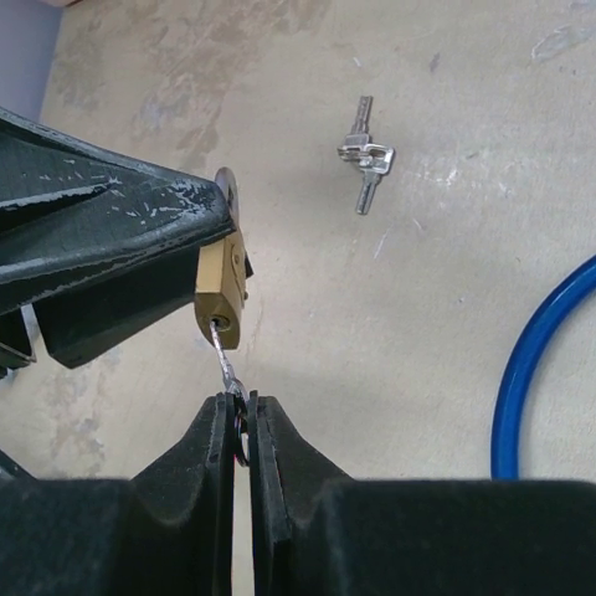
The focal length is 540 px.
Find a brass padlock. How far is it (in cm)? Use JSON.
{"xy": [220, 294], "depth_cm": 14.9}
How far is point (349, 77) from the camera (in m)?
0.34
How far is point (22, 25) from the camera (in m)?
0.61
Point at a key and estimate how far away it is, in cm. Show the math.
Location: (355, 139)
Opposite edges: (347, 161), (371, 106)
Apparent size = sqrt((371 - 347)^2 + (161 - 106)^2) = 60 px
Real size: about 3.6 cm
Distance = focal length * real size / apparent size = 540 * 3.6 / 60 = 32.4 cm
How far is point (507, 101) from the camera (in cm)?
27.5
